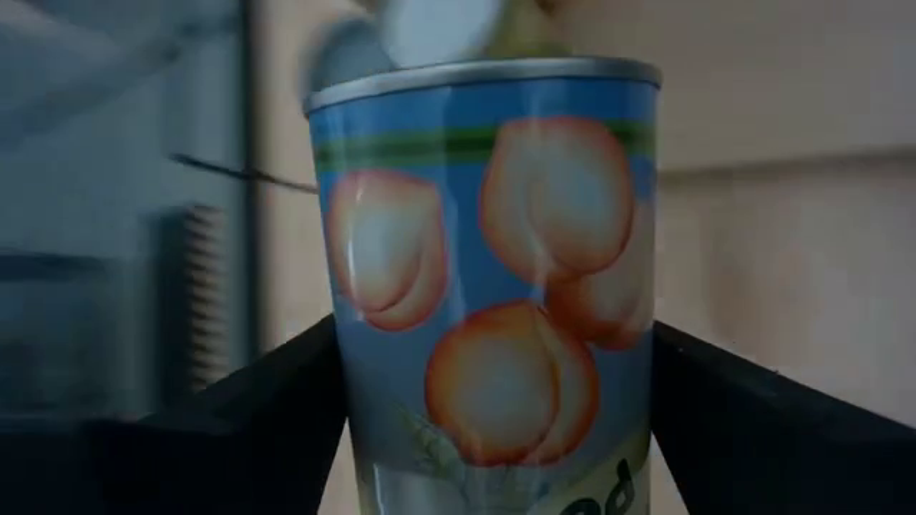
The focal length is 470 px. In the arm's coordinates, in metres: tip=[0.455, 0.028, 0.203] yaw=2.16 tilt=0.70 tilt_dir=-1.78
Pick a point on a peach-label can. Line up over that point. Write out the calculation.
Peach-label can: at (494, 286)
Going straight down, the gripper lands at: (504, 343)
Gap right in the picture: about 0.017 m (measured parallel to the ground, though from here the point appears left of the landing spot)
Gap up in the picture: about 0.011 m
Picture right, in the arm's axes = (cos(yaw), sin(yaw)) = (cos(2.16), sin(2.16)) = (-0.556, 0.831)
Picture up, in the arm's axes = (-sin(yaw), cos(yaw)) = (-0.831, -0.556)
Move = gap right * picture right + gap up * picture up = 0.017 * (-0.556, 0.831) + 0.011 * (-0.831, -0.556) = (-0.019, 0.008) m
New position = tip + move = (0.455, 0.028) + (-0.019, 0.008) = (0.436, 0.036) m
Distance to move = sqrt((-0.019)^2 + 0.008^2) = 0.021 m
Lined up to begin with (within 0.02 m)? 0.021 >= 0.02, so no
